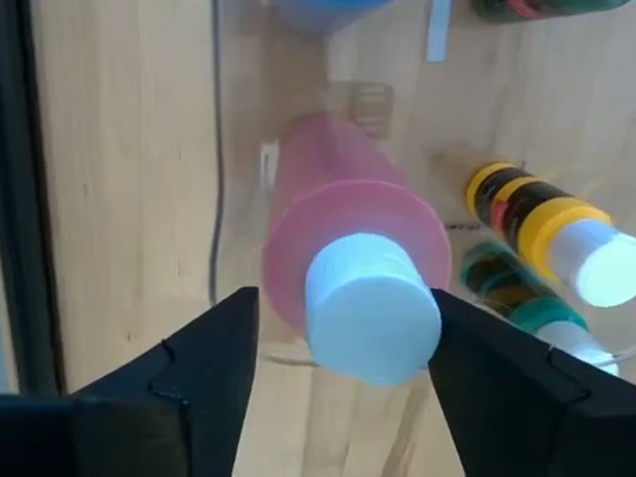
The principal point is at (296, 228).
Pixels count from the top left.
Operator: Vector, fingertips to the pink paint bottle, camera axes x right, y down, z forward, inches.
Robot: (0.1, -0.5, -0.7)
